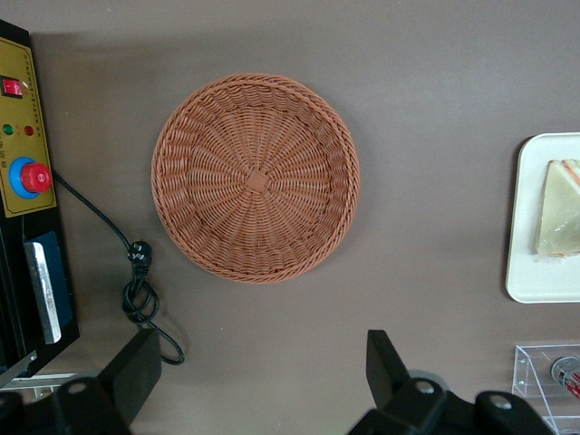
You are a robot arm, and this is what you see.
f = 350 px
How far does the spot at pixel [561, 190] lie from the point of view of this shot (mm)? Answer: around 527 mm
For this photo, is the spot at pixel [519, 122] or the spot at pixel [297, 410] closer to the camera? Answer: the spot at pixel [519, 122]
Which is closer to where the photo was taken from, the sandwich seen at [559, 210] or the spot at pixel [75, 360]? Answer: the sandwich seen at [559, 210]
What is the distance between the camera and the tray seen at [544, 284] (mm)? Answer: around 561 mm
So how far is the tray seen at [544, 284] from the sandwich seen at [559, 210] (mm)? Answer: around 120 mm
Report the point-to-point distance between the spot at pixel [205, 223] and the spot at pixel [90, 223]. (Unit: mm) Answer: around 194 mm
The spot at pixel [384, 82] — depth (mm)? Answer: around 508 mm
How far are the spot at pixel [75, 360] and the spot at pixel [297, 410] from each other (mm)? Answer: around 406 mm
